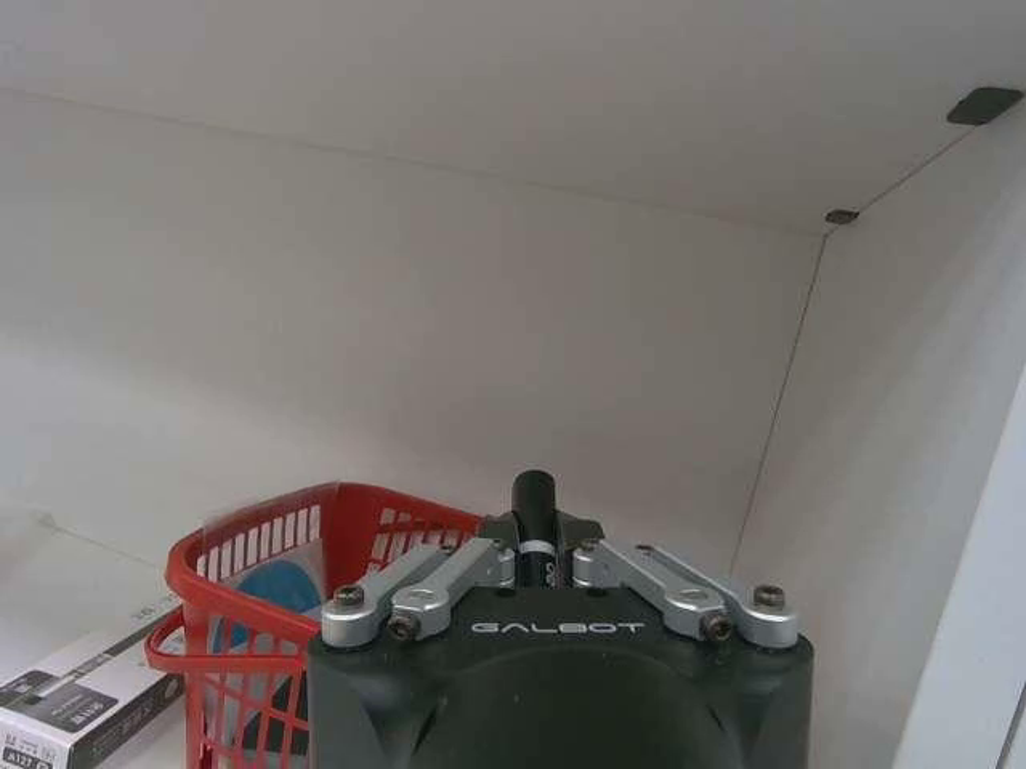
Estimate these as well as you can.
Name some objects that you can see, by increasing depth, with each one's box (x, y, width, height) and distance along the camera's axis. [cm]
1. red plastic basket: [146, 484, 333, 285], 23.1 cm
2. white box: [0, 594, 183, 175], 29.7 cm
3. blue round object: [213, 561, 108, 93], 34.9 cm

